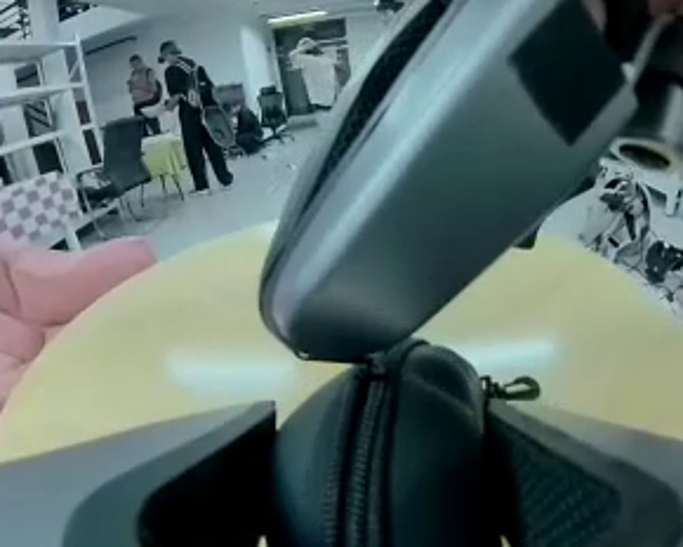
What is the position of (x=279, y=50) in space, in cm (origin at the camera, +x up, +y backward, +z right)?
(320.2, -455.3, -97.3)

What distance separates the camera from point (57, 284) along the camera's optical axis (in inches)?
33.72

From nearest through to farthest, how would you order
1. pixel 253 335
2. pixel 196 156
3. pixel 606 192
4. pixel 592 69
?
1. pixel 592 69
2. pixel 253 335
3. pixel 606 192
4. pixel 196 156

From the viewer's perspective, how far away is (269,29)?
4415 millimetres

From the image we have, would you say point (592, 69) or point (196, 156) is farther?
point (196, 156)

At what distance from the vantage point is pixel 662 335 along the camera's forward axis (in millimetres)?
221

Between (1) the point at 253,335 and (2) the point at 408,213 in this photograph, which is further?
(1) the point at 253,335

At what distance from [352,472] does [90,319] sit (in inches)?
16.53

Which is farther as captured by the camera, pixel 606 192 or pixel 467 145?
pixel 606 192

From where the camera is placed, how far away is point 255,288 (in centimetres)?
38.9

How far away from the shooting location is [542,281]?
12.73 inches

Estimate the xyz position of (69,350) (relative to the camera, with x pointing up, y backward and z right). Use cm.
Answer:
(-8.4, -32.4, -28.0)

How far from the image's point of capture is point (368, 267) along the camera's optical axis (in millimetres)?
70

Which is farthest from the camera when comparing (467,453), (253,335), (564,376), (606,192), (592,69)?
(606,192)

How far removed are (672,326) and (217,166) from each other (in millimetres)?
4236

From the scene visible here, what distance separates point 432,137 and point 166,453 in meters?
0.08

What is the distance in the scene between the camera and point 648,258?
136.1cm

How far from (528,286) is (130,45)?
6.18m

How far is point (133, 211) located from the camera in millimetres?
3642

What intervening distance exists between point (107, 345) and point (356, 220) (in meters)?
0.36

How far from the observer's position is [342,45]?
178.91 inches

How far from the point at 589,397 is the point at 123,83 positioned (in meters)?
6.25

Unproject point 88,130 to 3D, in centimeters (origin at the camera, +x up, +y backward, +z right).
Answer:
(148.7, -333.4, -283.2)
